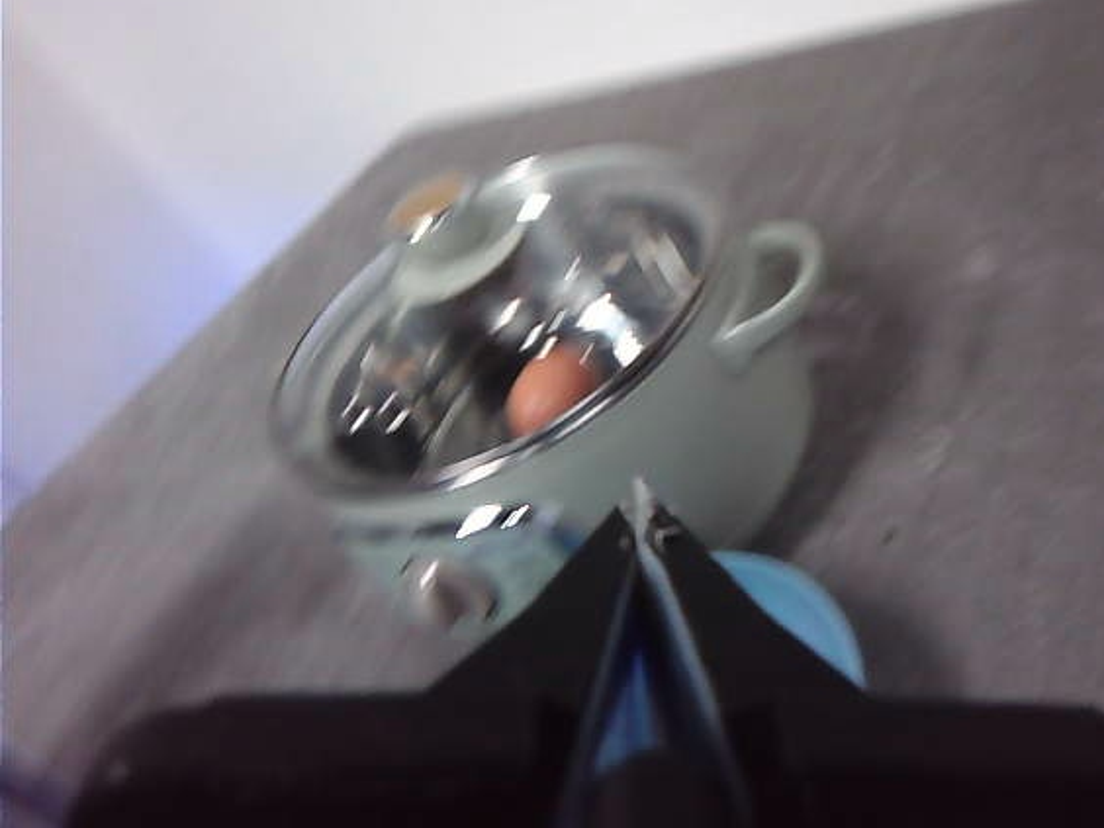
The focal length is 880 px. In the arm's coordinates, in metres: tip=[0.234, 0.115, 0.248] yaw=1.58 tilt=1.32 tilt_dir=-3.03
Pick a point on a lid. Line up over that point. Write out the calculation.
Lid: pixel (445, 323)
Where the gripper would land: below the image
Gap right in the image ~ -0.163 m
Gap up in the image ~ 0.310 m
Image right, in the arm's axes = (cos(yaw), sin(yaw)) = (cos(1.58), sin(1.58)) = (-0.009, 1.000)
Image up, in the arm's axes = (-sin(yaw), cos(yaw)) = (-1.000, -0.009)
Move = gap right * image right + gap up * image up = -0.163 * (-0.009, 1.000) + 0.310 * (-1.000, -0.009) = (-0.309, -0.166) m
New position = tip + move = (0.234, 0.115) + (-0.309, -0.166) = (-0.075, -0.051) m
Length of the move = sqrt((-0.309)**2 + (-0.166)**2) = 0.351 m
Lined up before moving (within 0.02 m)? 0.351 >= 0.02, so no
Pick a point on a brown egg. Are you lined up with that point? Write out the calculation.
Brown egg: pixel (558, 378)
Where the gripper would land: below the image
Gap right in the image ~ -0.100 m
Gap up in the image ~ 0.254 m
Image right, in the arm's axes = (cos(yaw), sin(yaw)) = (cos(1.58), sin(1.58)) = (-0.009, 1.000)
Image up, in the arm's axes = (-sin(yaw), cos(yaw)) = (-1.000, -0.009)
Move = gap right * image right + gap up * image up = -0.100 * (-0.009, 1.000) + 0.254 * (-1.000, -0.009) = (-0.253, -0.102) m
New position = tip + move = (0.234, 0.115) + (-0.253, -0.102) = (-0.019, 0.013) m
Length of the move = sqrt((-0.253)**2 + (-0.102)**2) = 0.273 m
Lined up (within 0.02 m)? 0.273 >= 0.02, so no
